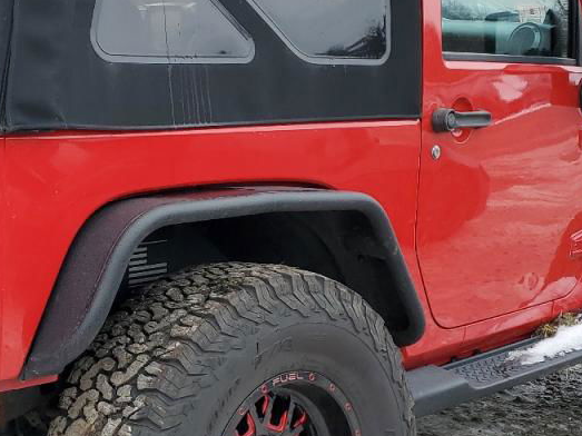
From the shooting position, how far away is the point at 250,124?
252cm

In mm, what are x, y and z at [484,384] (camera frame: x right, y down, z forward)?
(572, 499, 3235)

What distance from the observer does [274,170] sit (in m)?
2.59

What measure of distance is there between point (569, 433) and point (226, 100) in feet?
8.41

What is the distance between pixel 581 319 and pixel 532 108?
2.98 feet

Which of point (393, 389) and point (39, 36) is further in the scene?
point (393, 389)

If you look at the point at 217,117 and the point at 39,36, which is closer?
the point at 39,36

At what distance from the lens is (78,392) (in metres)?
2.21

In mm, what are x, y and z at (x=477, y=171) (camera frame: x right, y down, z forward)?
(548, -135, 3238)

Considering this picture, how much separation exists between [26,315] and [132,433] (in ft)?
1.07

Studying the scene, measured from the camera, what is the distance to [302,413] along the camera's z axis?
8.42ft

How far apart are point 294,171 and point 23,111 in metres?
0.81

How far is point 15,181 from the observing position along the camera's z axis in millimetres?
2033

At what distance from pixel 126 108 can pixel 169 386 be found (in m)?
0.60

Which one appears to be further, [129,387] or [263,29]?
[263,29]

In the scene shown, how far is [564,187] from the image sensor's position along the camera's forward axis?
368 cm

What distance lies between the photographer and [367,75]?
285 centimetres

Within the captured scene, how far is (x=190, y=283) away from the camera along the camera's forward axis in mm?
2380

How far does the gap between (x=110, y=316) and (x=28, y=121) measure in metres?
0.56

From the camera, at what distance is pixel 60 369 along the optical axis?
215 centimetres

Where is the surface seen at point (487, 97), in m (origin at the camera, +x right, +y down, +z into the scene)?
(0.58, -0.36, 3.26)

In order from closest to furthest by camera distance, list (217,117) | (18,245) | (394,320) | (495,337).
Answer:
(18,245) → (217,117) → (394,320) → (495,337)

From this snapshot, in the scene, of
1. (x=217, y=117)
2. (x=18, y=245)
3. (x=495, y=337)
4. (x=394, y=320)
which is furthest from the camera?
(x=495, y=337)
